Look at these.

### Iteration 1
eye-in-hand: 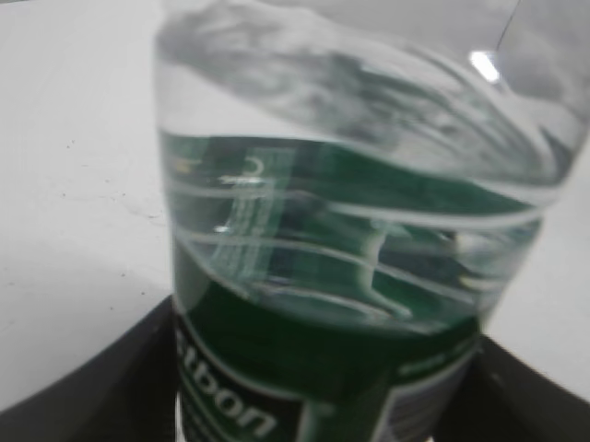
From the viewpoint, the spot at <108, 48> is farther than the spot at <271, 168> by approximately 11 cm.
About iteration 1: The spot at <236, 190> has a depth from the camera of 23 cm.

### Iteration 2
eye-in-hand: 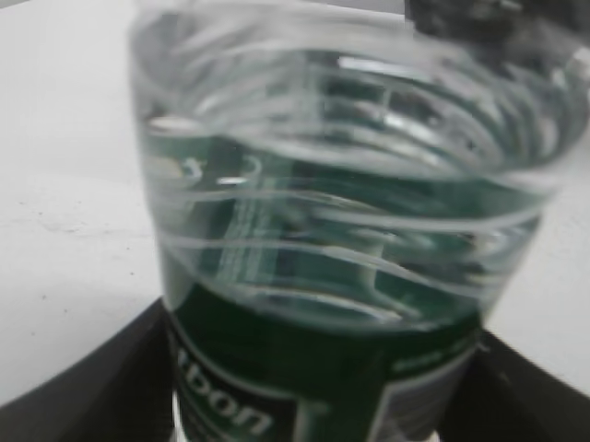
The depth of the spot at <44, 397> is 7 cm.
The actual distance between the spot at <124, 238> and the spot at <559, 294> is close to 17 cm.
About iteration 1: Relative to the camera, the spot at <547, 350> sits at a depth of 18 cm.
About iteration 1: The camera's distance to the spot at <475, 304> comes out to 20 cm.
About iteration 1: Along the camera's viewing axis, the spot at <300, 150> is 26 cm out.
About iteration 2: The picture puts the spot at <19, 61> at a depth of 33 cm.
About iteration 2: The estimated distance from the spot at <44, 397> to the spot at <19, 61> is 34 cm.
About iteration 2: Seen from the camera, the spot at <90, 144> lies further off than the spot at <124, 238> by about 6 cm.
